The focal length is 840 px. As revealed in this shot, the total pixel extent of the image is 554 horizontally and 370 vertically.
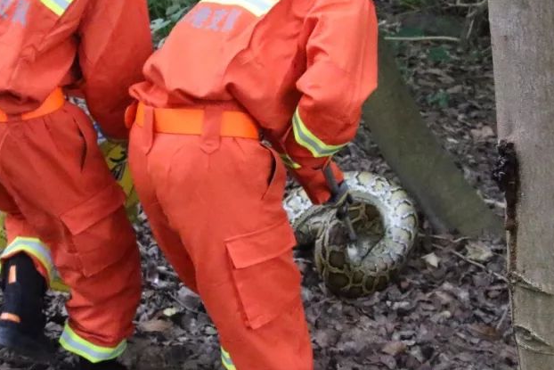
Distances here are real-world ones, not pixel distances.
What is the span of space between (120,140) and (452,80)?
4363 mm

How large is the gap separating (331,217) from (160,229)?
1.60 m

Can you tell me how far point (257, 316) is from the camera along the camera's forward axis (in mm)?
2953

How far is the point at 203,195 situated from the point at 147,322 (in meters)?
1.55

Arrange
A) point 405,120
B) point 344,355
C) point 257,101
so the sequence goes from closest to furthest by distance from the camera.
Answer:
1. point 257,101
2. point 344,355
3. point 405,120

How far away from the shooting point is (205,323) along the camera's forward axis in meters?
4.24

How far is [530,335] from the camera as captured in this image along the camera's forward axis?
215 cm

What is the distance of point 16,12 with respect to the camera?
9.63ft

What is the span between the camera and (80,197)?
10.6 feet

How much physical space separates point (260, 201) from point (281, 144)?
0.26m

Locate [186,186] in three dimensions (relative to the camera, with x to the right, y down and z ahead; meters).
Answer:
(-0.31, 0.01, 2.85)

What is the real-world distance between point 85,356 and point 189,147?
1.11 m

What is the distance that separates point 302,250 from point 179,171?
2.14 m

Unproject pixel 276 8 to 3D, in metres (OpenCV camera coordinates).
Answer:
(0.00, -0.61, 2.88)

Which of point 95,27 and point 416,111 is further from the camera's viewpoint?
point 416,111

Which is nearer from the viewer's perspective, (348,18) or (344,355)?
(348,18)

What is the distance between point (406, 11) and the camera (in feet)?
26.6

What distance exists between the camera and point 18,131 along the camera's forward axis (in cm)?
303

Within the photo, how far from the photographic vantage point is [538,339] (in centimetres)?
213

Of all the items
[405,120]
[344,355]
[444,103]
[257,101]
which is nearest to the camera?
[257,101]

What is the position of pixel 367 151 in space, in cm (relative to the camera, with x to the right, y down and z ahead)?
(62, -23, 583)

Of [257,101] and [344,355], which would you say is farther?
[344,355]

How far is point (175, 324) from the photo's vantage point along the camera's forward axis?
4217mm
